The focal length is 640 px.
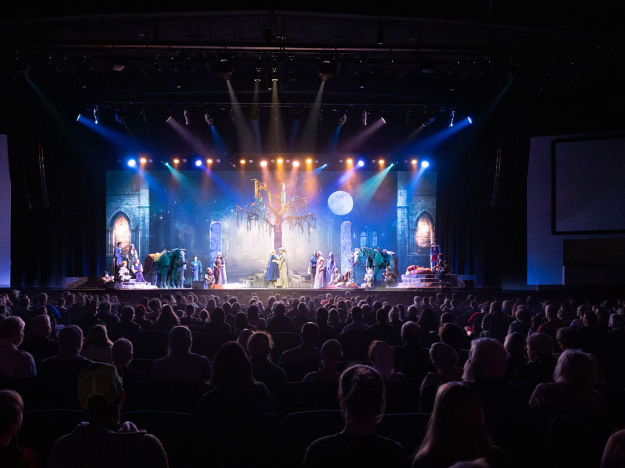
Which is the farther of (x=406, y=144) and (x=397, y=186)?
(x=397, y=186)

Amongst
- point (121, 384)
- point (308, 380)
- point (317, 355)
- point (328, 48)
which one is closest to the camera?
point (121, 384)

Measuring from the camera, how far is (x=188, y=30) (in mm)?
15416

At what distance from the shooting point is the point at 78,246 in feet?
62.6

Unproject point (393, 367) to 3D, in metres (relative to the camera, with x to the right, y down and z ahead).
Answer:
(0.61, 1.02, 4.94)

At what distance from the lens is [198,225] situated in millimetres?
26716

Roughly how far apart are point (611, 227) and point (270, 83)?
1013 cm

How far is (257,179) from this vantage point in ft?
87.7

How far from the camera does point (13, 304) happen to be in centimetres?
1227

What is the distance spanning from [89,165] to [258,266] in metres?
9.37

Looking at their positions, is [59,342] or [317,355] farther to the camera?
[317,355]

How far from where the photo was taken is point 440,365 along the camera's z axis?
4590 mm

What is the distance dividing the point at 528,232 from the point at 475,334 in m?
11.2

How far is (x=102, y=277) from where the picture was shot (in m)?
20.0

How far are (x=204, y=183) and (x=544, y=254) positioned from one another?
13.9 m

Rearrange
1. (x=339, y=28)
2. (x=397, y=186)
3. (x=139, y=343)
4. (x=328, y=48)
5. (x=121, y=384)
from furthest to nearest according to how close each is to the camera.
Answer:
(x=397, y=186), (x=339, y=28), (x=328, y=48), (x=139, y=343), (x=121, y=384)

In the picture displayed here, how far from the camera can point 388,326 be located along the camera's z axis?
7589mm

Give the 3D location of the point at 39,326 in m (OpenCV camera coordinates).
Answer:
(-2.45, 0.83, 5.63)

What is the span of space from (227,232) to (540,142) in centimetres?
1304

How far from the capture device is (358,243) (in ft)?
88.2

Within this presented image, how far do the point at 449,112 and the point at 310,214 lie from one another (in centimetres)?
890

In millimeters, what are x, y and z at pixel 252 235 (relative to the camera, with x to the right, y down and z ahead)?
(-2543, 50, 26938)

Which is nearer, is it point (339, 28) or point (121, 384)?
point (121, 384)
